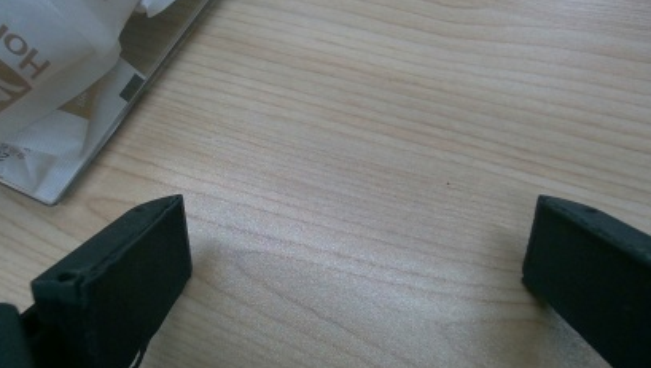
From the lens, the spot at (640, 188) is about 10.5 cm away.
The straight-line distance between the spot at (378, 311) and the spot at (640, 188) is 8.9 cm.
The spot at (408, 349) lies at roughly 8.8 cm from the camera.
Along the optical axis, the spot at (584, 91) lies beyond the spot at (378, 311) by 3.0 cm.
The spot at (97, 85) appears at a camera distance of 11.6 cm.
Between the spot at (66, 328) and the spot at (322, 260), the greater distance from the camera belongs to the spot at (322, 260).
